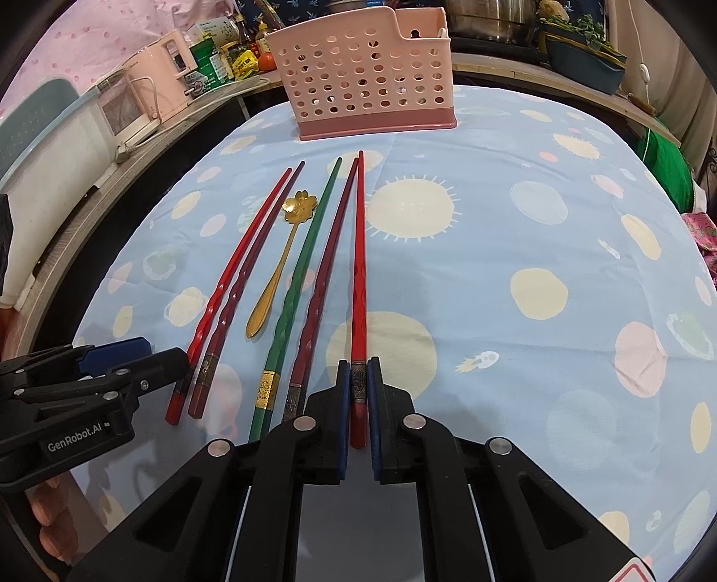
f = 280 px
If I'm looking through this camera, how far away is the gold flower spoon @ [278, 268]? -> Looks like 17.6cm.
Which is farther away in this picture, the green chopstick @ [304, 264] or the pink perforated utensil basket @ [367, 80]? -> The pink perforated utensil basket.
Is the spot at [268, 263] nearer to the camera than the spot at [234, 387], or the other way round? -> Pretty sure it's the spot at [234, 387].
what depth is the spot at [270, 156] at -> That's 28.2cm.
